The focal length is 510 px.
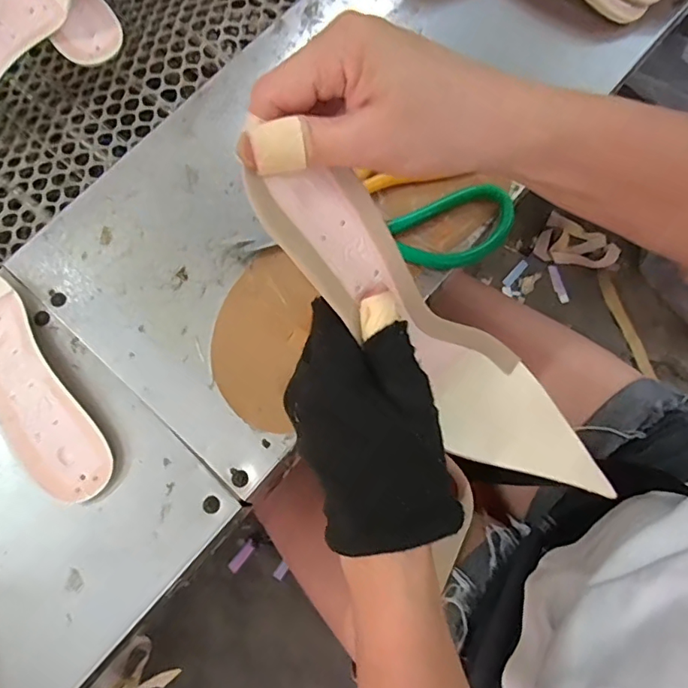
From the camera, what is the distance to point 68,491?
30.6 centimetres

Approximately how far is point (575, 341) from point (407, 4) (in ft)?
1.082

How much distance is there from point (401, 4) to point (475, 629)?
1.600 ft

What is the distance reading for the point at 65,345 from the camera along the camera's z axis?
1.110ft

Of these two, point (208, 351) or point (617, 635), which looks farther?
point (208, 351)

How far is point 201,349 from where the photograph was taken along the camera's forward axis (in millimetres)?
337

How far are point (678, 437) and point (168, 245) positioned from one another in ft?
1.398

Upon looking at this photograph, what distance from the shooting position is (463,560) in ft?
1.365

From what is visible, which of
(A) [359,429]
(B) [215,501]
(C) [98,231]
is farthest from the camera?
(C) [98,231]

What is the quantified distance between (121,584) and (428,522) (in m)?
0.202

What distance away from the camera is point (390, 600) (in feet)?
0.734

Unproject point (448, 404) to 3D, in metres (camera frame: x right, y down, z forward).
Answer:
(0.054, 0.031, 0.261)

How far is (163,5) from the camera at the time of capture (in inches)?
16.77

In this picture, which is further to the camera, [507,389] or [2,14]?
[2,14]

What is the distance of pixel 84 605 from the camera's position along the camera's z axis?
0.986 feet

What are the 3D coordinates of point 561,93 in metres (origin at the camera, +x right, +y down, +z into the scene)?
(0.093, -0.107, 0.216)

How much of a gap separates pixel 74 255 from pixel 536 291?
95.4 centimetres

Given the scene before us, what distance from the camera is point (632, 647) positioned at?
230 mm

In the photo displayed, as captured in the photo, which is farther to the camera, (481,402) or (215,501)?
(215,501)

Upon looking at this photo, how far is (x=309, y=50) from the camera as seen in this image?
0.201 m

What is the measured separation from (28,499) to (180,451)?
0.095 metres

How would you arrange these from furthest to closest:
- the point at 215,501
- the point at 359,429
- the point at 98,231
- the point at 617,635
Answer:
the point at 98,231
the point at 215,501
the point at 617,635
the point at 359,429

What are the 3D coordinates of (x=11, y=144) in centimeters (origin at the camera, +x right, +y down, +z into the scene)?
(-25.6, -15.3, 39.0)
